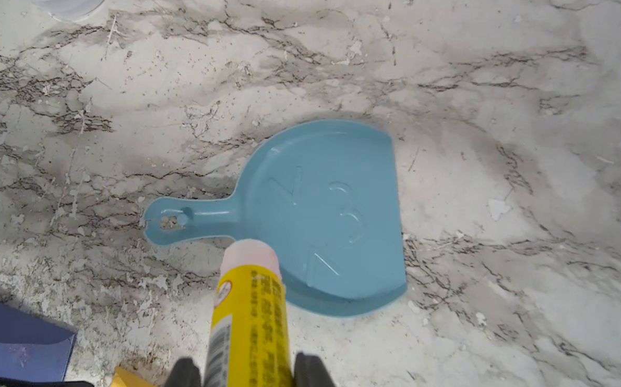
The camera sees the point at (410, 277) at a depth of three hundred millimetres.
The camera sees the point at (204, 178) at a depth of three hundred seven millimetres.
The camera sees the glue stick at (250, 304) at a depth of ninety-three millimetres.
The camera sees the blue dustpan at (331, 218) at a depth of three hundred three millimetres.
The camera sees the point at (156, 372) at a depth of two hundred eighty-four millimetres.
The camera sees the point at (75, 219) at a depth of two hundred ninety-nine millimetres.
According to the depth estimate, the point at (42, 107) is three hundred thirteen millimetres from the camera.
